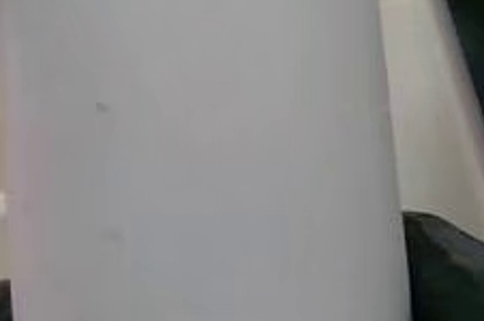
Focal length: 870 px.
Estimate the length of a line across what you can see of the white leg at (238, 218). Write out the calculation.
Real size ≈ 3.3 cm
Endpoints: (16, 246), (394, 199)
Size in pixels = sqrt((394 - 16)^2 + (246 - 199)^2) = 381 px
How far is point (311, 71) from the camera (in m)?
0.071
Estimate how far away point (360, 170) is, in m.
0.072
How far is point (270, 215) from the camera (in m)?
0.068
